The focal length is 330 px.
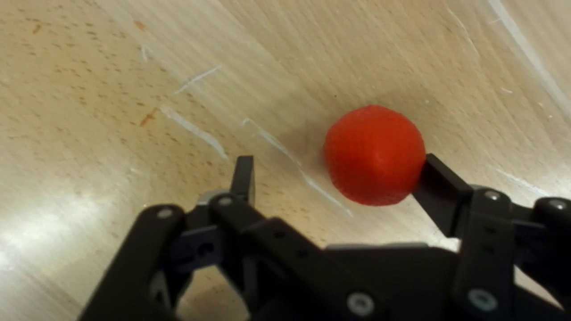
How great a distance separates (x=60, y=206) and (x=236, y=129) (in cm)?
10.9

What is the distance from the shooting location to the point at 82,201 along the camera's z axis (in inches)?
7.21

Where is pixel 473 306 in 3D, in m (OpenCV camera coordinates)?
(0.038, 0.029, 0.066)

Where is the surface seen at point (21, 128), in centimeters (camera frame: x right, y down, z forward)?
(-14.6, -1.8, 18.1)

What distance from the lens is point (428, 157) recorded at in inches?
5.97

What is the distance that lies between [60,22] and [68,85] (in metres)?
0.033

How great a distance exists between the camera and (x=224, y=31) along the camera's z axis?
0.171 m

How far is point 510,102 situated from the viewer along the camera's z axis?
170 mm

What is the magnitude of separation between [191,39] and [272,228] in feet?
0.412

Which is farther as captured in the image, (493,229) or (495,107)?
(495,107)

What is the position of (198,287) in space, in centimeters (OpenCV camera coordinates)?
(-4.9, 7.1, 18.5)

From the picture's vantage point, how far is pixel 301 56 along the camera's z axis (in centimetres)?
17.1

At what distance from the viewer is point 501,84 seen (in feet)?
0.554

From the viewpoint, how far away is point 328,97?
0.172 meters

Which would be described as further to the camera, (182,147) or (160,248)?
(182,147)

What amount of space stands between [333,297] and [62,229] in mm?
180

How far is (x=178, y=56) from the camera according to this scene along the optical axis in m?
0.174

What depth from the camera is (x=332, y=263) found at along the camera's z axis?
77mm

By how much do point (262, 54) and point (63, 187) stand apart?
133 millimetres

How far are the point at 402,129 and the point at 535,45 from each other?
0.090 meters

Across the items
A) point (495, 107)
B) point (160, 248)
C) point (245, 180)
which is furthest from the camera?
point (495, 107)

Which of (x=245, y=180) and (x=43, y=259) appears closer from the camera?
(x=245, y=180)

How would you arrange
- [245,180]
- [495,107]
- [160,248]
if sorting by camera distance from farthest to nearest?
[495,107] > [245,180] > [160,248]
